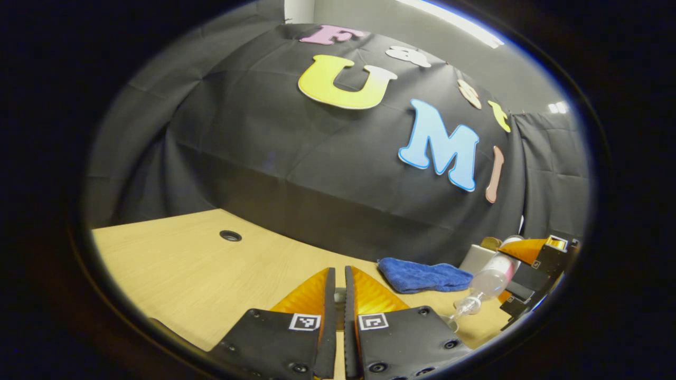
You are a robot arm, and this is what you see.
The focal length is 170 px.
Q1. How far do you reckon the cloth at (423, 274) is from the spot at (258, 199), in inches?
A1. 22.0 inches

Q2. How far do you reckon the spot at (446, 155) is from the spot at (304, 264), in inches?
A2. 24.8 inches

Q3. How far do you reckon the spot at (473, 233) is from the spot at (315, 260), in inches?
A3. 26.4 inches

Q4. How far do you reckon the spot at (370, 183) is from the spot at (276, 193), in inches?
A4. 11.4 inches

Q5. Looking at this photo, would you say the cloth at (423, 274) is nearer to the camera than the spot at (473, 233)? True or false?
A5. true

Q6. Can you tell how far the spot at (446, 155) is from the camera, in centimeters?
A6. 53.6 centimeters

